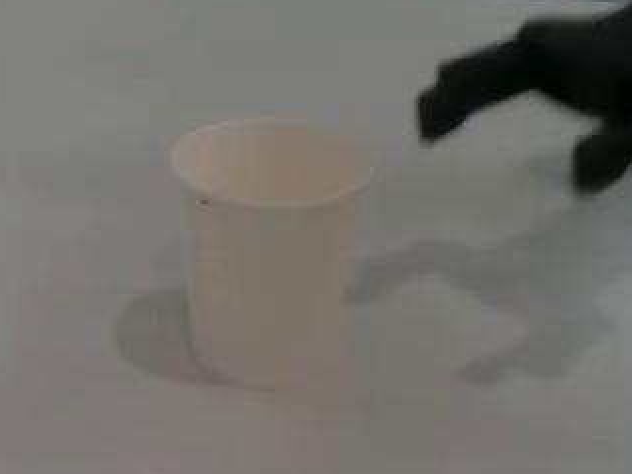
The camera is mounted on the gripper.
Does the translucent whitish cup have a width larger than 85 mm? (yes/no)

No

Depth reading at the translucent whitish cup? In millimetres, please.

About 454 mm

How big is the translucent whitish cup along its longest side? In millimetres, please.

About 100 mm

